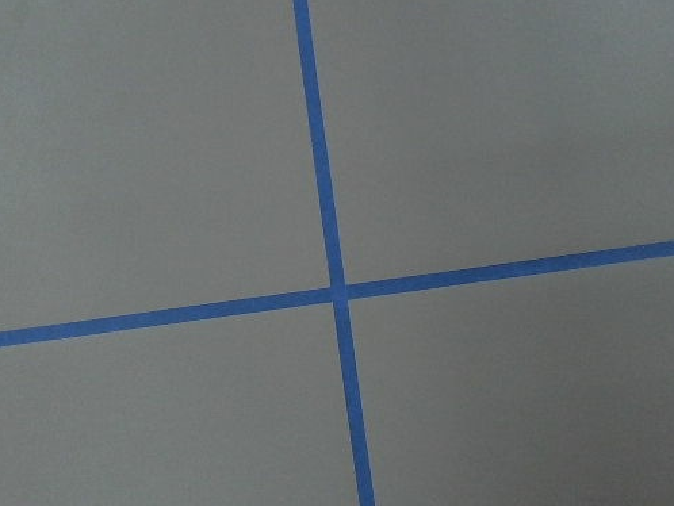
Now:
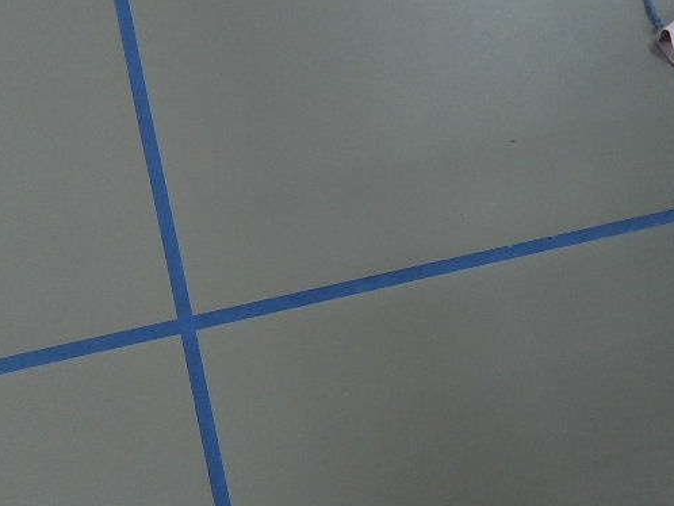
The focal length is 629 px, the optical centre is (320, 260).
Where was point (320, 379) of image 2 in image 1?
[469, 361]
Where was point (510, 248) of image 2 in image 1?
out of view
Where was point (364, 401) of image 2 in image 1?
[513, 388]
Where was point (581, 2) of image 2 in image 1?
out of view
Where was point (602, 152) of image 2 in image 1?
out of view
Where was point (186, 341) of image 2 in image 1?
[337, 310]
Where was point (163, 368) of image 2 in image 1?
[313, 334]
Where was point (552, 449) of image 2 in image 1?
out of view
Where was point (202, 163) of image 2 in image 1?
[364, 130]
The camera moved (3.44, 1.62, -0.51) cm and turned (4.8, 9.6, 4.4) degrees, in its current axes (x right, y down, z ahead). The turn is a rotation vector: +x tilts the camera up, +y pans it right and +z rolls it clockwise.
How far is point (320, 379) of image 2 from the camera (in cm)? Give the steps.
Match in image 1: (469, 361)
Lens distortion: small
With the camera's turn undone = (469, 361) rotated by (-4.8, -9.6, -4.4) degrees = (372, 405)
Parallax in x = 372 - 320 = 52 px
Pixels from centre = 372 - 320 = 52 px
Depth = (focal length * move right - pixels from centre * move ahead) / parallax = (629 * 3.44 - 52 * (-0.51)) / 52 = (2163.76 - (-26.52)) / 52 = 2190.28 / 52 = 42.1 cm
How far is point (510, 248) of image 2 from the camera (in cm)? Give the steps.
Match in image 1: out of view, so can't triangulate
Depth by eye: about 45.7 cm
